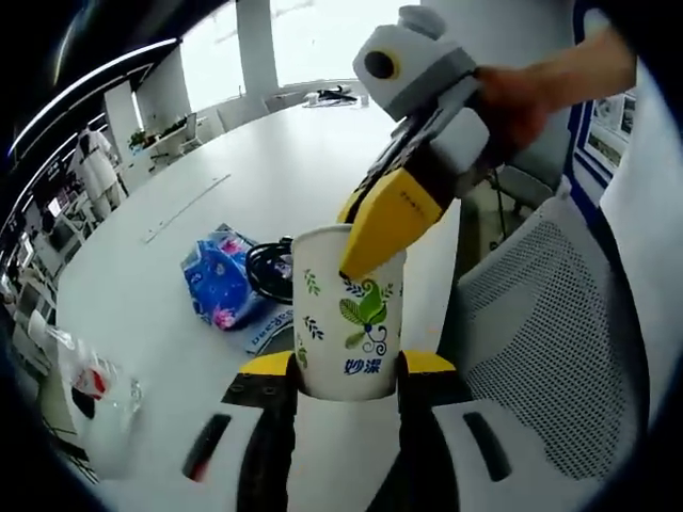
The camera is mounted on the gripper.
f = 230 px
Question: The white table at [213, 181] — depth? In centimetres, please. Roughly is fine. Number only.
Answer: 52

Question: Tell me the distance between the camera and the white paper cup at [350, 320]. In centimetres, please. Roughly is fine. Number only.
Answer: 10

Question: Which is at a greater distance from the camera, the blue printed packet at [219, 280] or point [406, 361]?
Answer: blue printed packet at [219, 280]

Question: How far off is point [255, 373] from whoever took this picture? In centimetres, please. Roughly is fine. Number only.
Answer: 8

